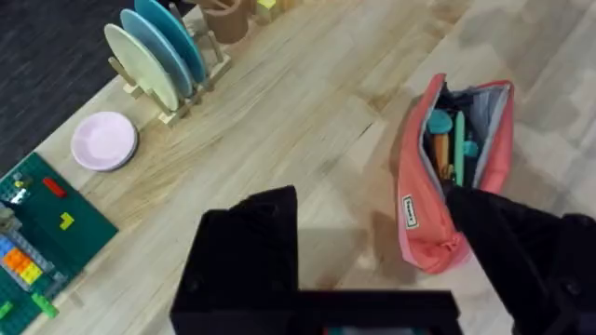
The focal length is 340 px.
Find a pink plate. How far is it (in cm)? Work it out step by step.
Location: (105, 140)
Edges: (71, 141), (138, 141)
Size in the image = 138 - 71 = 67 px
Physical size ≈ 8.4 cm
Distance from the camera = focal length · physical size / size in the image = 340 · 8.4 / 67 = 42.6 cm
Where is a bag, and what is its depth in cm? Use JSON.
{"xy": [424, 219], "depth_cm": 35.3}
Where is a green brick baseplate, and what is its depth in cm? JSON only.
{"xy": [42, 223], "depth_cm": 41.1}
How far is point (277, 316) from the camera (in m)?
0.11
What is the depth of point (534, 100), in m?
0.46
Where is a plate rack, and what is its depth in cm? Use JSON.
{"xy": [180, 111], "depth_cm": 44.4}
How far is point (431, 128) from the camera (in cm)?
40.6
